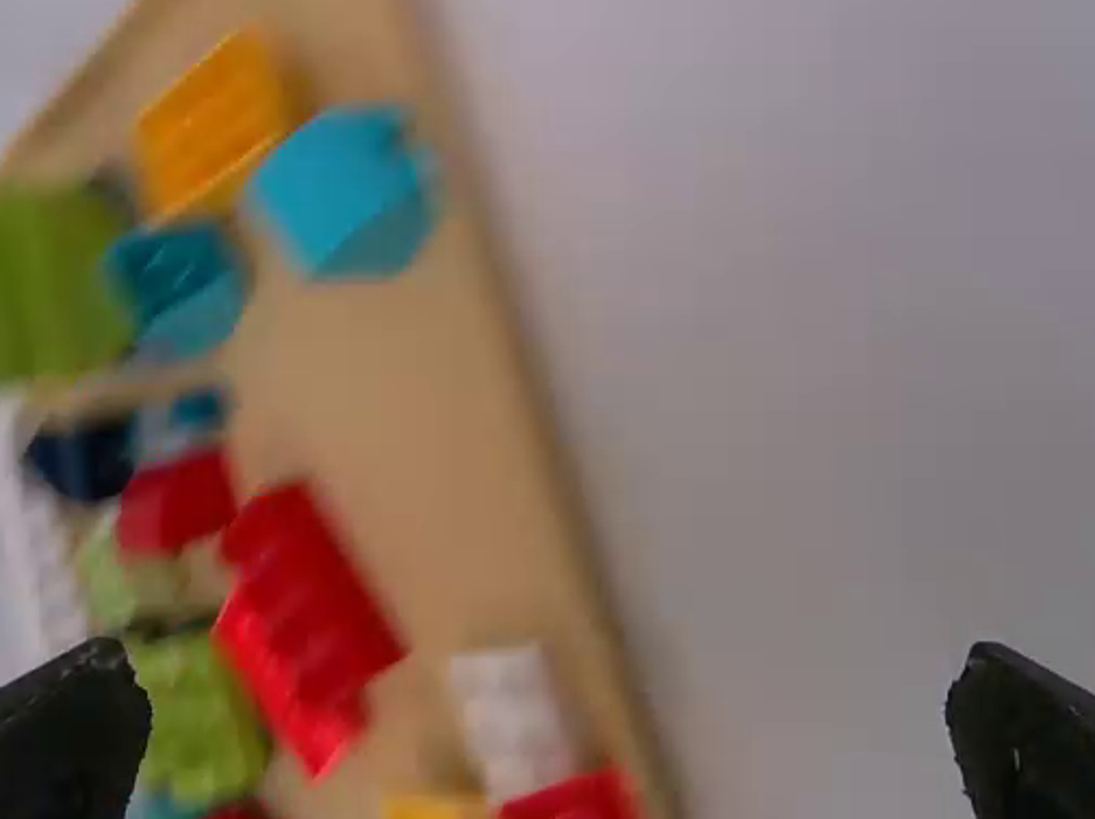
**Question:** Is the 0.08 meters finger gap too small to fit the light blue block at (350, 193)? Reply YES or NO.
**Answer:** NO

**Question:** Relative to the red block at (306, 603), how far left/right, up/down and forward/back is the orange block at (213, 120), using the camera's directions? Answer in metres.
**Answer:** left: 0.020; up: 0.134; back: 0.020

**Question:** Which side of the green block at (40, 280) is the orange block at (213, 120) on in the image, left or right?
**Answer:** right

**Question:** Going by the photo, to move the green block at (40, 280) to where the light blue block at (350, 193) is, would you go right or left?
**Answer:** right

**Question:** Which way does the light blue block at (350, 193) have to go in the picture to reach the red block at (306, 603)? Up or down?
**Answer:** down

